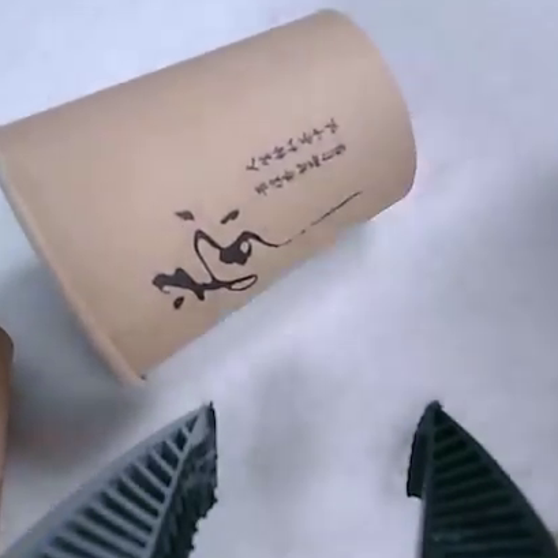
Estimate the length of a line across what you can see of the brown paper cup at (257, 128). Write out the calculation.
True size ≈ 8.3 cm
Endpoints: (46, 258), (378, 54)
Apparent size = √((378 - 46)² + (258 - 54)²) = 390 px
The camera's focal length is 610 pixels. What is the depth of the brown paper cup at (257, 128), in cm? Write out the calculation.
Depth = focal length × true size / apparent size = 610 × 8.3 / 390 = 13.0 cm
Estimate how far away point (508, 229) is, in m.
0.165
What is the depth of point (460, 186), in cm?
17.2
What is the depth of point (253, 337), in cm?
17.5
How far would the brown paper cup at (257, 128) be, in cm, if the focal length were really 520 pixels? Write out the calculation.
Depth = focal length × true size / apparent size = 520 × 8.3 / 390 = 11.1 cm
